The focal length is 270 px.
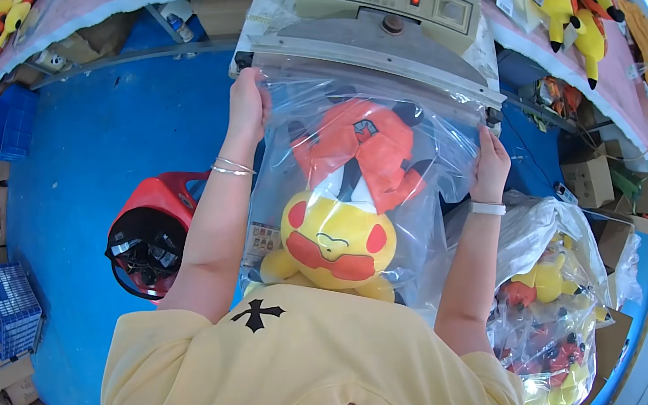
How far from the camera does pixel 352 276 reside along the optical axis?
34.1 centimetres

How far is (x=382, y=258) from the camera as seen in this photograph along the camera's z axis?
356 millimetres

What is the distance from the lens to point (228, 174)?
13.21 inches

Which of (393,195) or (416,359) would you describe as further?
(393,195)

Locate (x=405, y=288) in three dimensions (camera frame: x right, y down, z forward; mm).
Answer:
(161, 166, 489)

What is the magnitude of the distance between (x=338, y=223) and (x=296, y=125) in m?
0.151

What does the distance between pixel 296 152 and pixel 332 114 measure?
78mm

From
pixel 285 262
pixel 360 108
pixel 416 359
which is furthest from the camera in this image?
pixel 285 262

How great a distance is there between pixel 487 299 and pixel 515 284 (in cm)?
59.4

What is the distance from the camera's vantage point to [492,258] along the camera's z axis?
34.4 centimetres

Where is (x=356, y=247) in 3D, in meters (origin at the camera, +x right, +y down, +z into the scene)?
(0.040, 0.055, 0.328)

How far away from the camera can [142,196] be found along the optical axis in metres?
0.594

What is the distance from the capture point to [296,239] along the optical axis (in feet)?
1.145

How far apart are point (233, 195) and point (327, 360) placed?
0.771 feet

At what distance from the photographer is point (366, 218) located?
12.97 inches

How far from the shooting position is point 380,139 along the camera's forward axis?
12.04 inches

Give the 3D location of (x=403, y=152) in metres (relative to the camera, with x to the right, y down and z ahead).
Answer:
(0.102, -0.064, 0.328)

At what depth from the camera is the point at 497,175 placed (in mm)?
336

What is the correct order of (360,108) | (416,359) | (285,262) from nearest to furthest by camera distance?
1. (416,359)
2. (360,108)
3. (285,262)

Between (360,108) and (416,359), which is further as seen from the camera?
(360,108)

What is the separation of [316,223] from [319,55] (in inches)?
9.24

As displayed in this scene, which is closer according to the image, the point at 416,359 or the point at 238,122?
the point at 416,359

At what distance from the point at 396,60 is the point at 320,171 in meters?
0.190
